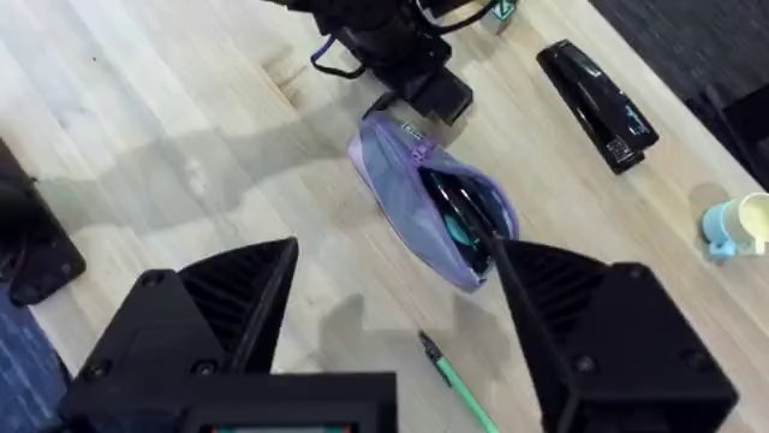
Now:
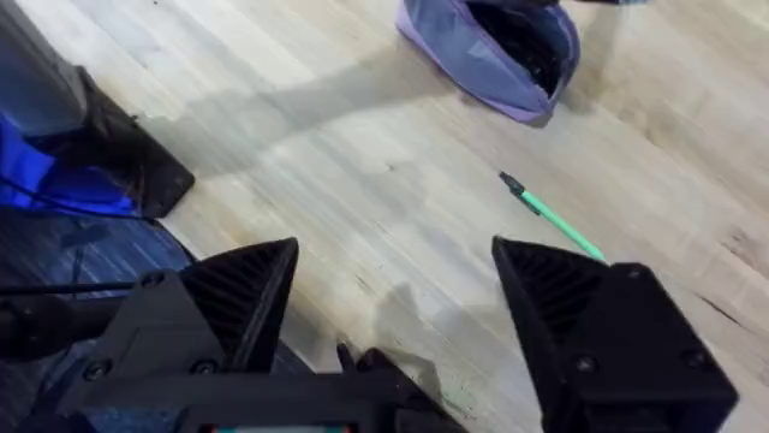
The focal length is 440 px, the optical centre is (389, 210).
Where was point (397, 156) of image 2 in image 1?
[318, 291]
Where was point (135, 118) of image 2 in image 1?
[34, 182]
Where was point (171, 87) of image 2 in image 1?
[87, 155]
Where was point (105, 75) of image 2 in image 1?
[12, 122]
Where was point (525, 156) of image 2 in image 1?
[449, 320]
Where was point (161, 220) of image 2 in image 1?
[32, 308]
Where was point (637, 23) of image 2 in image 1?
[579, 209]
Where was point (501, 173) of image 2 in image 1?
[422, 333]
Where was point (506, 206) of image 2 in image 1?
[419, 369]
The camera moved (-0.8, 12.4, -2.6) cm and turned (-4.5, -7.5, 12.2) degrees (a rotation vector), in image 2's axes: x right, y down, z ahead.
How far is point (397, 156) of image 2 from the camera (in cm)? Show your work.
Same point in image 1: (318, 291)
Lens distortion: small
With the camera's turn undone = (318, 291) rotated by (4.5, 7.5, -12.2) degrees = (391, 262)
Disparity in y = 262 - 156 = 106 px
Pixels from centre = 262 - 210 = 52 px
Depth = (focal length · move down - pixels from centre · move ahead) / disparity = (440 · 12.4 - 52 · (-2.6)) / 106 = (5456 - (-135.2)) / 106 = 5591.2 / 106 = 52.7 cm
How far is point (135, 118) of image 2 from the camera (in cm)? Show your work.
Same point in image 1: (34, 182)
Lens distortion: small
With the camera's turn undone = (34, 182) rotated by (4.5, 7.5, -12.2) degrees = (118, 215)
Disparity in y = 215 - 118 = 97 px
Pixels from centre = 215 - 210 = 5 px
Depth = (focal length · move down - pixels from centre · move ahead) / disparity = (440 · 12.4 - 5 · (-2.6)) / 97 = (5456 - (-13)) / 97 = 5469 / 97 = 56.4 cm
